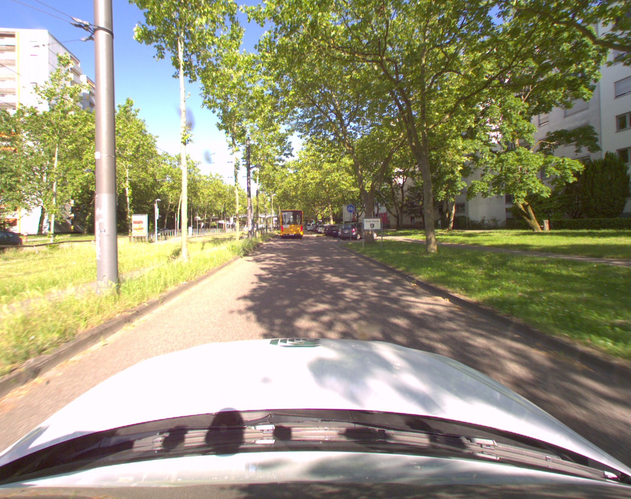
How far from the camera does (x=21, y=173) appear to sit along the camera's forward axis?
129ft

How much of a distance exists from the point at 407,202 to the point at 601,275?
45.2 meters

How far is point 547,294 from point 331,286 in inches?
160

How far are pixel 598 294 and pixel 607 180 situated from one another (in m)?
24.8

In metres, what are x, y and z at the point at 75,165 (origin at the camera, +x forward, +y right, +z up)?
(40.36, -34.64, 11.83)

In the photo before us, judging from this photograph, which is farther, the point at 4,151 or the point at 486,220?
the point at 4,151

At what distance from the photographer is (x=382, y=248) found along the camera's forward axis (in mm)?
15302

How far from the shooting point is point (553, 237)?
698 inches

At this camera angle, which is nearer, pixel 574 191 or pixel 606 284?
pixel 606 284

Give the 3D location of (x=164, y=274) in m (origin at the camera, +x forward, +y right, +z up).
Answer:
(6.93, -3.55, -0.58)

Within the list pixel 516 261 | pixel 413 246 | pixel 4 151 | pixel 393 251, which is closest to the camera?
pixel 516 261

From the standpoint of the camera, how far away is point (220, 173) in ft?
172

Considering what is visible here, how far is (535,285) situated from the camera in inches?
267

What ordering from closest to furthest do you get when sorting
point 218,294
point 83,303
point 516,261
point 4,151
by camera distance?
point 83,303
point 218,294
point 516,261
point 4,151

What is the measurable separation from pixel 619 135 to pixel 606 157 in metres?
4.47

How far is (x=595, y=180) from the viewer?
959 inches

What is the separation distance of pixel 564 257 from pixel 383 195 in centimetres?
3996

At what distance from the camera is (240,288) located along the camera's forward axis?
7.36 m

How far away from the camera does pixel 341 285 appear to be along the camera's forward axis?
763 cm

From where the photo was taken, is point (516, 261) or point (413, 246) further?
point (413, 246)

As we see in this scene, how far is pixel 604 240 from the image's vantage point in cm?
1474

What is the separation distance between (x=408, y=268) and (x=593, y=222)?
23396mm

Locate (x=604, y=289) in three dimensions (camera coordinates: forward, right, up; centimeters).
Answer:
(633, 539, -71)
